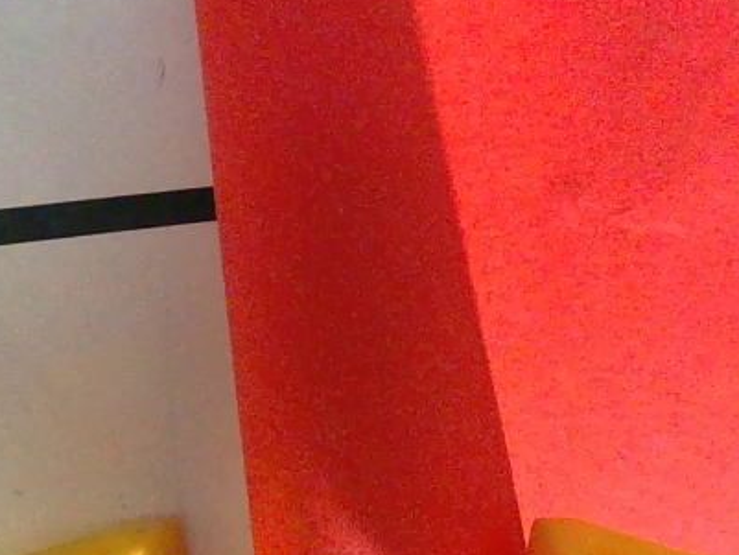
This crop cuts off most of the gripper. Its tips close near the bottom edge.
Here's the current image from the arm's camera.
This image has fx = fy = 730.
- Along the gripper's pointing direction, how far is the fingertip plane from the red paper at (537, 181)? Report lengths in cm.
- roughly 1.6 cm
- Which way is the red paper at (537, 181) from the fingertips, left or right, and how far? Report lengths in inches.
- right 0.9 in
